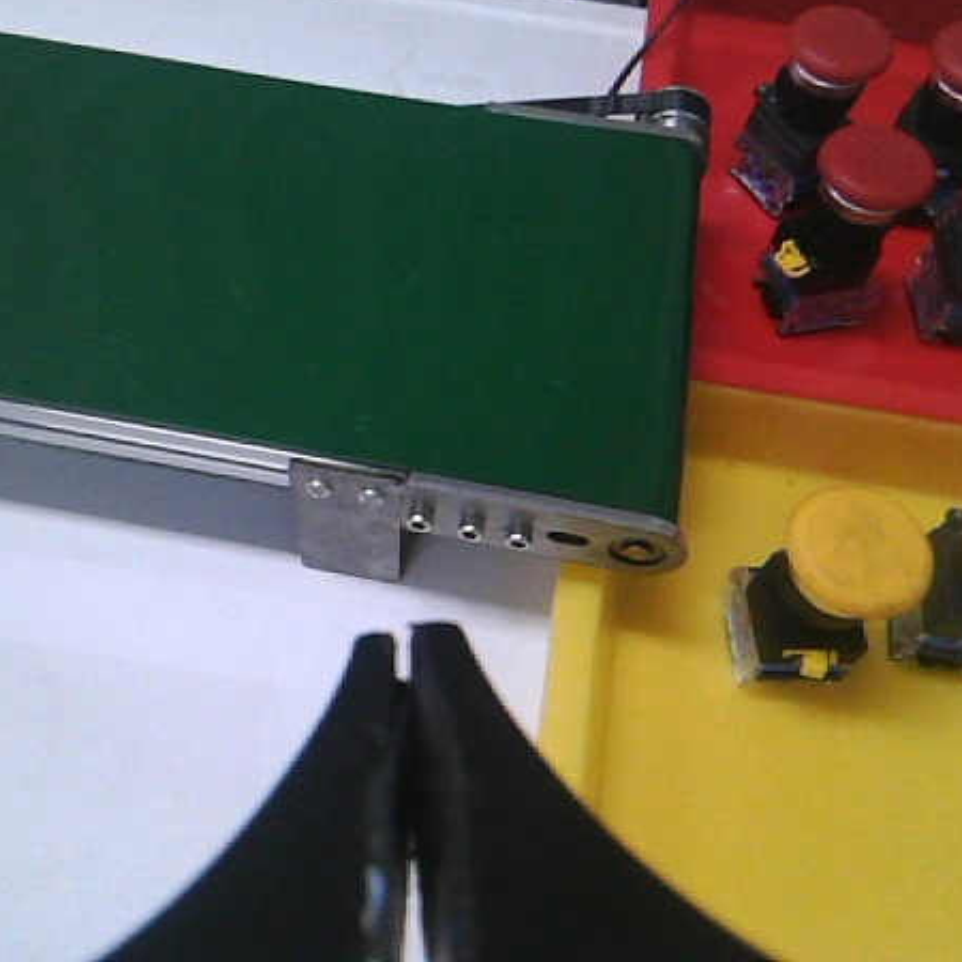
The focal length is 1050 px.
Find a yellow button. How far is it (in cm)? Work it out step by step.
Pixel: (860, 554)
Edge pixels: (787, 553), (931, 553)
Span in pixels = 931 − 787 = 144 px
Actual span ≈ 3.6 cm
Depth = focal length × actual span ÷ span in pixels = 1050 × 3.6 ÷ 144 = 26.2 cm
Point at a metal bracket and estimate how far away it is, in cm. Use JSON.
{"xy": [347, 507], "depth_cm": 31.3}
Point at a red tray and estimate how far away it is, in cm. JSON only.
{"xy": [736, 48], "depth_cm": 49.7}
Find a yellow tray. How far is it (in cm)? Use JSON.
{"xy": [892, 813], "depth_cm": 31.7}
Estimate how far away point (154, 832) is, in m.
0.311
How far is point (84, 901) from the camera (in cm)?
30.1
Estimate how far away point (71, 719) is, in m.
0.328
